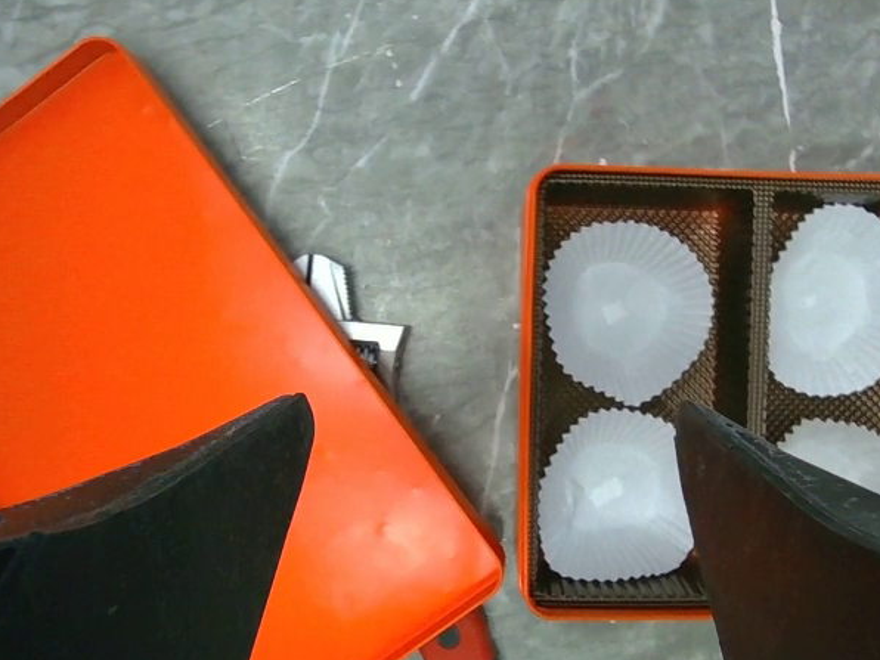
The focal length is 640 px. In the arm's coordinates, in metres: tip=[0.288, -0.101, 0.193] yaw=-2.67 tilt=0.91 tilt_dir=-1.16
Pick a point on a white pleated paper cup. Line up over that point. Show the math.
White pleated paper cup: at (616, 529)
Where the gripper would land: (479, 378)
Error right in the image ≈ 0.071 m
Error up in the image ≈ -0.077 m
Image right, in the arm's axes = (cos(yaw), sin(yaw)) = (cos(-2.67), sin(-2.67)) = (-0.891, -0.454)
Image up, in the arm's axes = (-sin(yaw), cos(yaw)) = (0.454, -0.891)
Move = error right × image right + error up × image up = 0.071 × (-0.891, -0.454) + (-0.077) × (0.454, -0.891) = (-0.098, 0.036) m
Target = tip + move = (0.288, -0.101) + (-0.098, 0.036) = (0.190, -0.065) m
Distance to move = √((-0.098)² + 0.036²) = 0.104 m
Lined up before the move (within 0.02 m)? 0.104 ≥ 0.02, so no
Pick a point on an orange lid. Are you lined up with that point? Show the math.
Orange lid: at (107, 318)
Where the gripper would land: (479, 378)
Error right in the image ≈ -0.187 m
Error up in the image ≈ 0.028 m
Image right, in the arm's axes = (cos(yaw), sin(yaw)) = (cos(-2.67), sin(-2.67)) = (-0.891, -0.454)
Image up, in the arm's axes = (-sin(yaw), cos(yaw)) = (0.454, -0.891)
Move = error right × image right + error up × image up = -0.187 × (-0.891, -0.454) + 0.028 × (0.454, -0.891) = (0.179, 0.060) m
Target = tip + move = (0.288, -0.101) + (0.179, 0.060) = (0.467, -0.041) m
Distance to move = √(0.179² + 0.060²) = 0.189 m
Lined up (within 0.02 m)? 0.189 ≥ 0.02, so no
